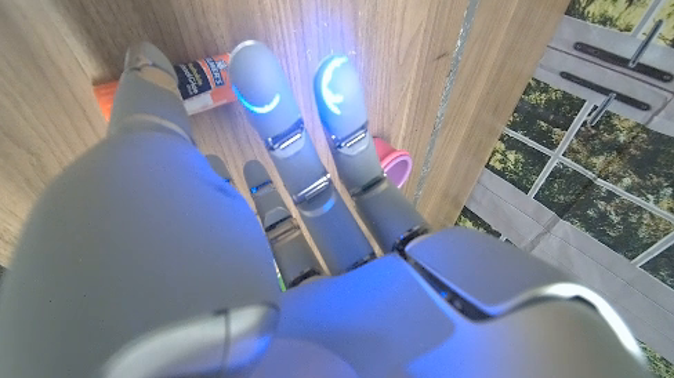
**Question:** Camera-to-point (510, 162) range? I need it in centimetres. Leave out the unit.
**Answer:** 74.1

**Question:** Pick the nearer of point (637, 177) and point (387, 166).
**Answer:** point (387, 166)

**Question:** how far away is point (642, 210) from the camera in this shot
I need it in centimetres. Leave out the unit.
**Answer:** 59.0

